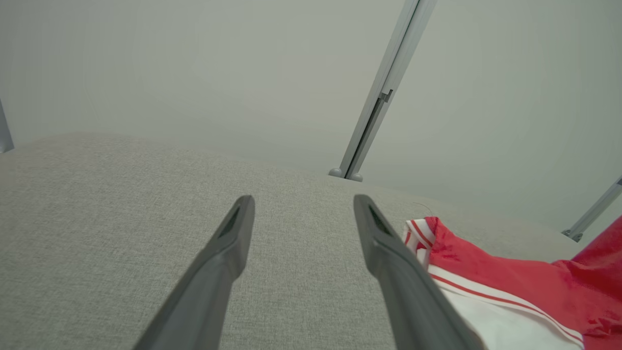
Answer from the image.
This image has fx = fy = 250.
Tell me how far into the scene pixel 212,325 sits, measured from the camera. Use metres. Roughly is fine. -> 0.06 metres
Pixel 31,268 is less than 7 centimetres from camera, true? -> No
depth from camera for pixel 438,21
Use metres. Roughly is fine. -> 0.61 metres
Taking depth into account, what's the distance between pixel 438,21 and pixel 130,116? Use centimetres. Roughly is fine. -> 82 centimetres
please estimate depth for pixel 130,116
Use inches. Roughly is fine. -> 26 inches
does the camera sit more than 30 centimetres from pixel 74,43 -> Yes
